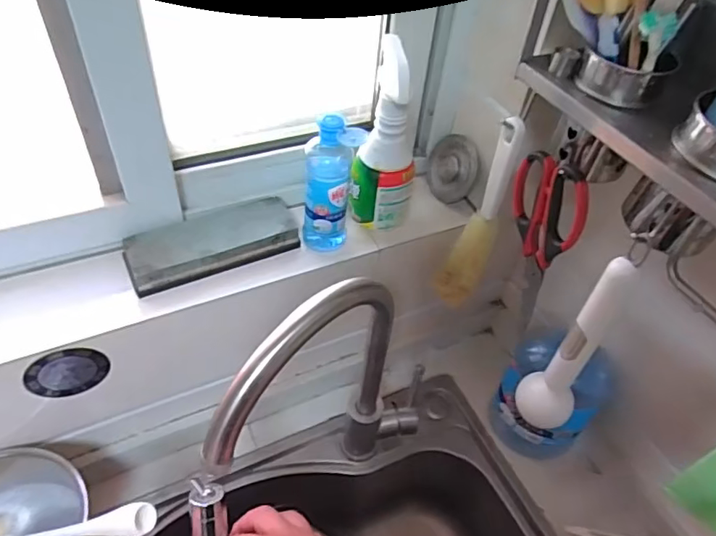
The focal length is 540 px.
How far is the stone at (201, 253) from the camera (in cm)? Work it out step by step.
Edge pixels: (127, 270), (294, 216)
True span across the line of sight ≈ 19.4 cm
Apparent span = √((294 − 127)² + (270 − 216)²) = 176 px
Depth = focal length × true span ÷ apparent span = 540 × 19.4 ÷ 176 = 59.5 cm
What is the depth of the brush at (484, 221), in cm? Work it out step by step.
Edge pixels: (524, 123), (447, 304)
True span across the line of sight ≈ 22.4 cm
Apparent span = √((524 − 447)² + (304 − 123)²) = 197 px
Depth = focal length × true span ÷ apparent span = 540 × 22.4 ÷ 197 = 61.4 cm
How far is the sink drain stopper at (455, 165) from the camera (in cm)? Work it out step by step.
Edge pixels: (452, 133), (452, 204)
True span across the line of sight ≈ 9.1 cm
Apparent span = 204 − 133 = 71 px
Depth = focal length × true span ÷ apparent span = 540 × 9.1 ÷ 71 = 69.2 cm
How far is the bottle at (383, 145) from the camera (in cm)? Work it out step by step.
Edge pixels: (390, 34), (379, 228)
True span across the line of sight ≈ 21.2 cm
Apparent span = √((390 − 379)² + (228 − 34)²) = 194 px
Depth = focal length × true span ÷ apparent span = 540 × 21.2 ÷ 194 = 59.0 cm
